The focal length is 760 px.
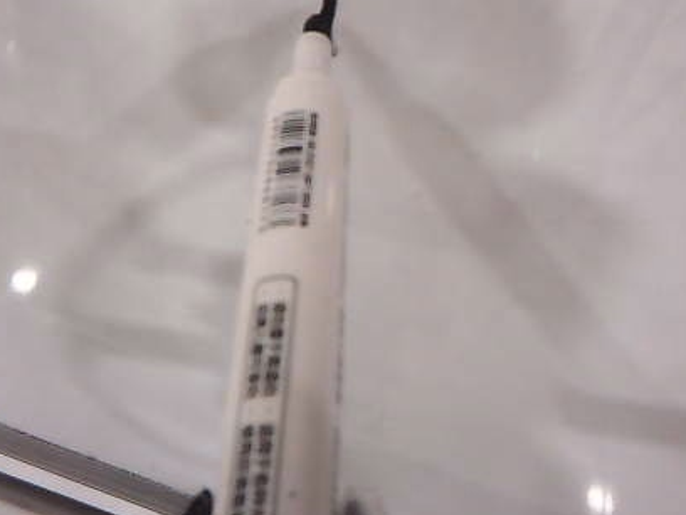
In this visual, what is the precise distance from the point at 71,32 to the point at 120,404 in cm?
14.3

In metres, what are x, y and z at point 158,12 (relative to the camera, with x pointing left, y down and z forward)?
(0.039, -0.052, 0.161)

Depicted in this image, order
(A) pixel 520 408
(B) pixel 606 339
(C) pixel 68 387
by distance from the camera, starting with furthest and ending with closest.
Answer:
1. (C) pixel 68 387
2. (A) pixel 520 408
3. (B) pixel 606 339

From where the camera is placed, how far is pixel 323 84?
0.131 m

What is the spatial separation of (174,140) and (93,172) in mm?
28

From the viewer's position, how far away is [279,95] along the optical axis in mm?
130

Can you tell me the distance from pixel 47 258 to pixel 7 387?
8.0 centimetres

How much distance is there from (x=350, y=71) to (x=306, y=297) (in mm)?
69

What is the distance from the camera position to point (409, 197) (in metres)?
0.177

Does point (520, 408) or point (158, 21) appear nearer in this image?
point (158, 21)

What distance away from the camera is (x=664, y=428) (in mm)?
206

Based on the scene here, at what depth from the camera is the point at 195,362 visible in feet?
0.793

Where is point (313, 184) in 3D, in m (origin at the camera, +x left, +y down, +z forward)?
(0.005, -0.011, 0.117)

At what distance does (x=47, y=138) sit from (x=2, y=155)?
18mm

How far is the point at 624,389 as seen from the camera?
200 mm

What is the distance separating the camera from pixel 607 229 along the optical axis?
16.8 centimetres

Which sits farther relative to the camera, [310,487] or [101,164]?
[101,164]

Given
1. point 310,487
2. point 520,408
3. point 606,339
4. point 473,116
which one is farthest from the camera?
point 520,408

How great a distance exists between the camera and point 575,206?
166 mm

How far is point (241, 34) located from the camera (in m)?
0.159

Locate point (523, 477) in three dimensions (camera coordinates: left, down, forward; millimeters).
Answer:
(-55, 67, 237)

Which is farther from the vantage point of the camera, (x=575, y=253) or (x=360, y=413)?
(x=360, y=413)
